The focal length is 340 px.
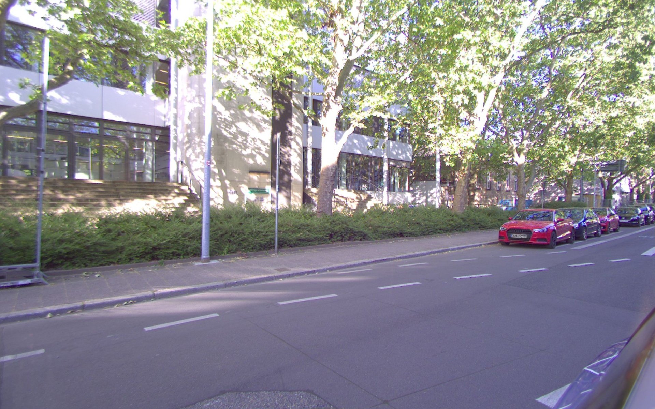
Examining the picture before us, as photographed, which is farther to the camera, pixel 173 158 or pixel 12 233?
pixel 173 158

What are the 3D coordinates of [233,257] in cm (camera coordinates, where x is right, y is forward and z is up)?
(-225, 850, -137)

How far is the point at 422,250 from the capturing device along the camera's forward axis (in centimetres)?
1064

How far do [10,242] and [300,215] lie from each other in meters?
7.00

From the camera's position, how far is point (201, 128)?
1651 centimetres

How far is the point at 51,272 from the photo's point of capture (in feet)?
20.6

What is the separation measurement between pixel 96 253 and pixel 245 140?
37.5 ft

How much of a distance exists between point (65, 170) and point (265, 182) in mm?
9854

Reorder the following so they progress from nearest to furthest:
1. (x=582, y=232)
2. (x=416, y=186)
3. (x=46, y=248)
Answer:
(x=46, y=248) → (x=582, y=232) → (x=416, y=186)

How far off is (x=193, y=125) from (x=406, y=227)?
1106cm

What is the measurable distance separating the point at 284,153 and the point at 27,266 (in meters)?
14.0

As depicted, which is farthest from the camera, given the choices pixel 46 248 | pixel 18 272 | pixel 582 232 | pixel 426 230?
pixel 582 232

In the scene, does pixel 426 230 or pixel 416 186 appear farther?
pixel 416 186

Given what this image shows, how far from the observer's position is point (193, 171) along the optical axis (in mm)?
16536

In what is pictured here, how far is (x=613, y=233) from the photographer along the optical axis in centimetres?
1721

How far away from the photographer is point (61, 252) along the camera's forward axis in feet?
21.2

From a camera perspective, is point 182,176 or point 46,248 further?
point 182,176

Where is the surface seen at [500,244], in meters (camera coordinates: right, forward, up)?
(6.91, 13.19, -1.63)

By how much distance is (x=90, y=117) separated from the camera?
17532mm

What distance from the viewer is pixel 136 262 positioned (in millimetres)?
7243

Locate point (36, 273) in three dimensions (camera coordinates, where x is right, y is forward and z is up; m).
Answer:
(-4.98, 5.88, -1.23)

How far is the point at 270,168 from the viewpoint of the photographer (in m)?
18.5

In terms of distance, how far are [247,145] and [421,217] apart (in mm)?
9401
